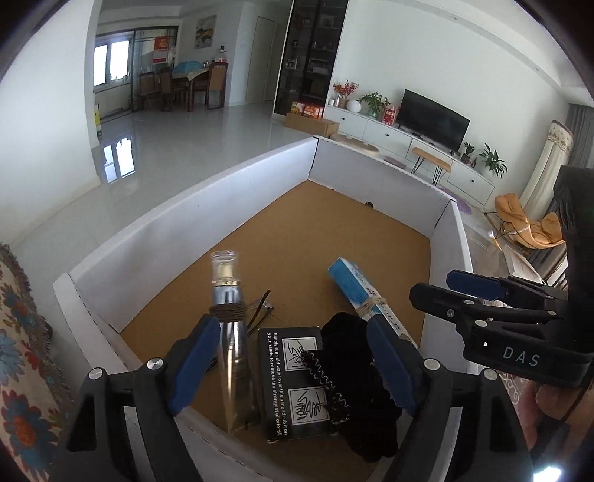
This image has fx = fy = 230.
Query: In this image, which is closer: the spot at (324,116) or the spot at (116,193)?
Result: the spot at (116,193)
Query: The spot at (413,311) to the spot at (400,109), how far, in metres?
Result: That's roughly 2.972 metres.
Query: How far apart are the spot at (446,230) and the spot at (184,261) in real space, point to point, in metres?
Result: It's about 0.387 metres.
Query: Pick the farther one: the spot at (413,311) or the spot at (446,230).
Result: That's the spot at (446,230).
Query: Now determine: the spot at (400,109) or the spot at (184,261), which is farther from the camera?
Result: Farther: the spot at (400,109)
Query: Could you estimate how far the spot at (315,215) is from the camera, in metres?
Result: Roughly 0.379 metres from the viewpoint.
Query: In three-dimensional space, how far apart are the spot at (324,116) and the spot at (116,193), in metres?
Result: That's roughly 2.626 metres.
